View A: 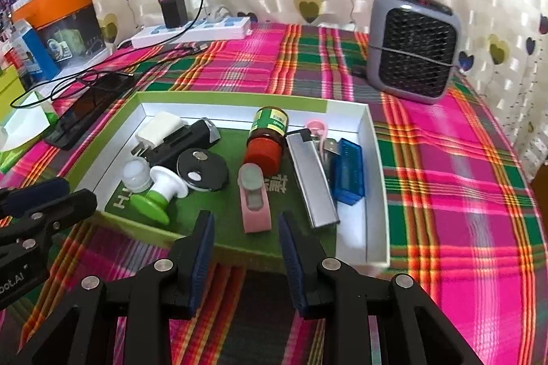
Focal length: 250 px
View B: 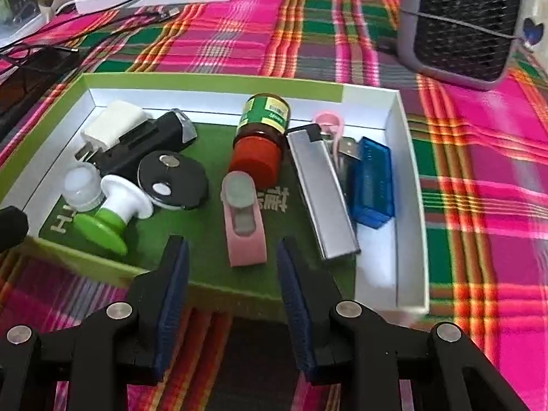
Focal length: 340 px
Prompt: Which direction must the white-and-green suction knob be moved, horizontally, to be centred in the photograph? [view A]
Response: right

